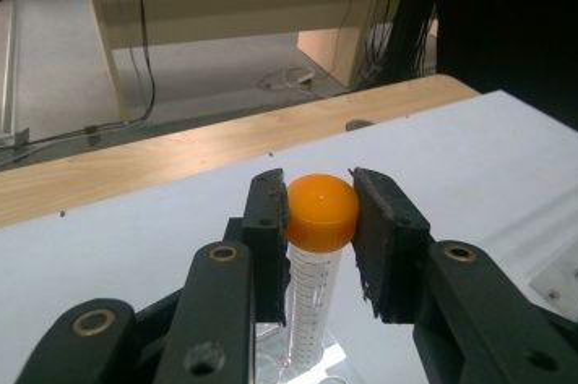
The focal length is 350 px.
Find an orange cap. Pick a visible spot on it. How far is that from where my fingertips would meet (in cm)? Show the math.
Where the fingertips would meet: at (313, 200), depth ≈ 11.2 cm
Orange cap: at (317, 224), depth ≈ 9.0 cm
Forward = object depth - fingertip depth = 9.0 - 11.2 = -2.2 cm
Right of the fingertips ≈ -0.1 cm
Down from the fingertips ≈ 0.6 cm
Total distance = sqrt(forward^2 + right^2 + down^2) = sqrt((-2.2)^2 + (-0.1)^2 + 0.6^2) = 2.3 cm
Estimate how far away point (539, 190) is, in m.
0.371
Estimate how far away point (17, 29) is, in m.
2.152
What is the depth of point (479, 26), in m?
1.169
